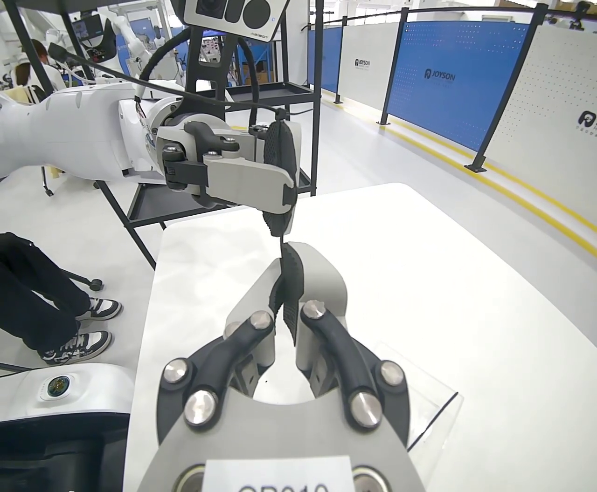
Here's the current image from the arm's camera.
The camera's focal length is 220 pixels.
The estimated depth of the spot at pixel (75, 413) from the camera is 0.373 meters.
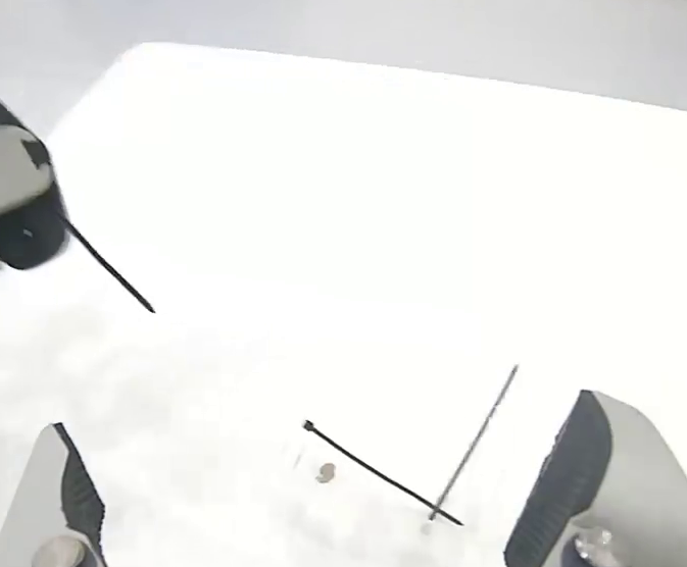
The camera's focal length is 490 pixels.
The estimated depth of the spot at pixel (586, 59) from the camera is 1.442 meters.
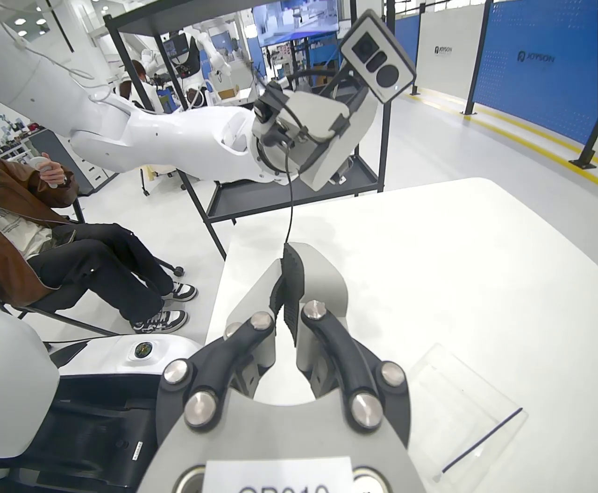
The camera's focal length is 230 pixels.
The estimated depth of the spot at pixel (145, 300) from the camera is 0.796 meters.
